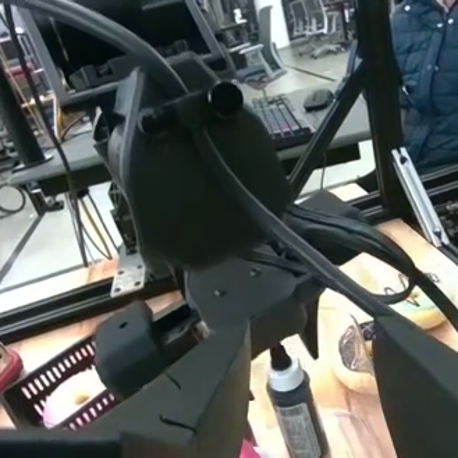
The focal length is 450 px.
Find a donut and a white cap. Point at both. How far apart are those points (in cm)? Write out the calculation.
Donut: pixel (82, 387), depth: about 47.5 cm
White cap: pixel (284, 380), depth: about 32.4 cm
Difference in the image plane: about 21.6 cm
Depth difference = 47.5 - 32.4 = 15.1 cm
Distance = sqrt(difference in the image plane^2 + depth difference^2) = sqrt(21.6^2 + 15.1^2) = 26.4 cm
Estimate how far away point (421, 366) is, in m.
0.08
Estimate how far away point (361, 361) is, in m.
0.42
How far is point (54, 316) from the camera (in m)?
0.65
